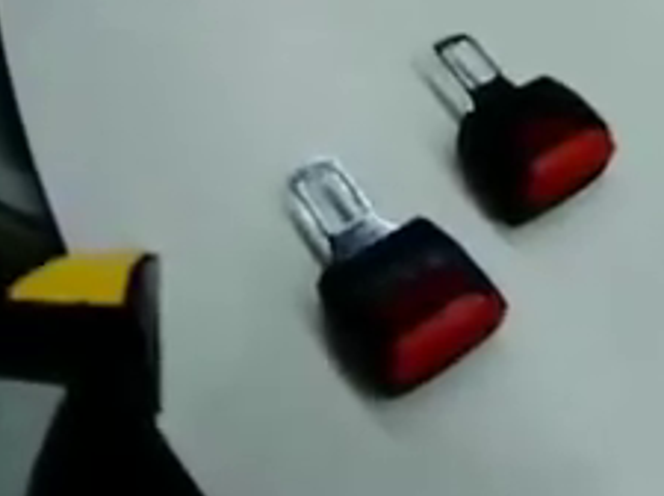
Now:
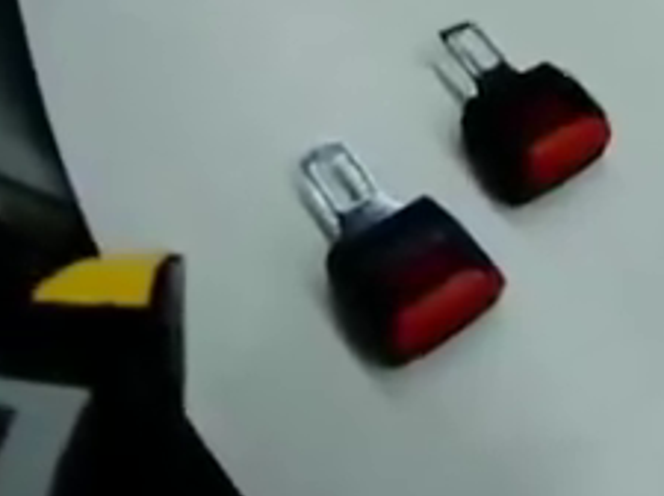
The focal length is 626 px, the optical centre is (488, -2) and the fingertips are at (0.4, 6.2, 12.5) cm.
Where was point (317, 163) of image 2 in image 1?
[306, 182]
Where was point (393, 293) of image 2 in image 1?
[390, 320]
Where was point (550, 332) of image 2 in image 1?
[553, 353]
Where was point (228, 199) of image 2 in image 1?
[215, 218]
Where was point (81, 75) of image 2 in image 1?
[61, 90]
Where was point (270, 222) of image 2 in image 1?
[258, 243]
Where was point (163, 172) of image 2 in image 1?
[149, 188]
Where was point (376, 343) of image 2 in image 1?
[372, 373]
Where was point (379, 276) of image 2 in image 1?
[374, 301]
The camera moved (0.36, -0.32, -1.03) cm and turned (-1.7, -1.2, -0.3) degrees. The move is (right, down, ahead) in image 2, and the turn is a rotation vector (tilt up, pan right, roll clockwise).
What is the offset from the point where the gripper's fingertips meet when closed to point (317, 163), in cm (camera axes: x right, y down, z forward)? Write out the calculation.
Same point in image 1: (306, 182)
Lens distortion: too large to triangulate
Estimated depth: about 24.2 cm
Right of the camera: about -7.0 cm
Down from the camera: about 6.7 cm
From the fingertips = (right, down, depth) - fingertips = (-7.0, 6.7, 24.2) - (0.4, 6.2, 12.5) = (-7.4, 0.5, 11.7) cm
Is that point where the fingertips would close? no
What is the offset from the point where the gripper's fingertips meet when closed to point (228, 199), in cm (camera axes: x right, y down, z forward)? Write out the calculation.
Same point in image 1: (215, 218)
Lens distortion: too large to triangulate
Estimated depth: about 22.4 cm
Right of the camera: about -10.3 cm
Down from the camera: about 8.0 cm
From the fingertips = (right, down, depth) - fingertips = (-10.3, 8.0, 22.4) - (0.4, 6.2, 12.5) = (-10.7, 1.8, 9.9) cm
Is that point where the fingertips would close? no
